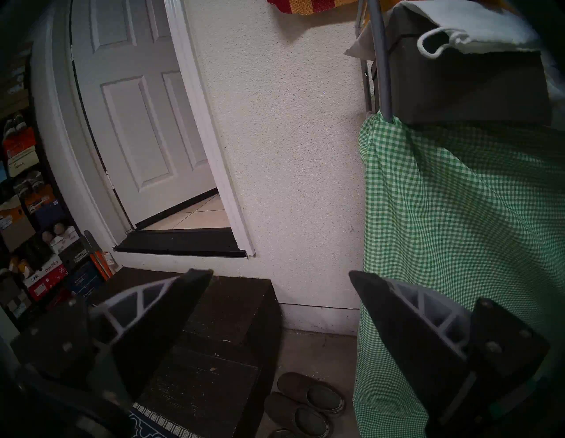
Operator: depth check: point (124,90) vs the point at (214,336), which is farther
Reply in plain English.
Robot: Point (124,90) lies farther out.
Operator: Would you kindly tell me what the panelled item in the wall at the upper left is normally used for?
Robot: It is a door, used for passing between two spaces and closing them off.
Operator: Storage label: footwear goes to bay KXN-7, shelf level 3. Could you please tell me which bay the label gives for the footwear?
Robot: The label gives bay KXN-7 for the footwear.
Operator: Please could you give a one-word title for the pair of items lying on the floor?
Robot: Footwear
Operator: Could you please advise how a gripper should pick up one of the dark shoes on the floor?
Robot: Gently, by its edge
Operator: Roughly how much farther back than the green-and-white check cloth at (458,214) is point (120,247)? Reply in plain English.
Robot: 32.9 inches more distance.
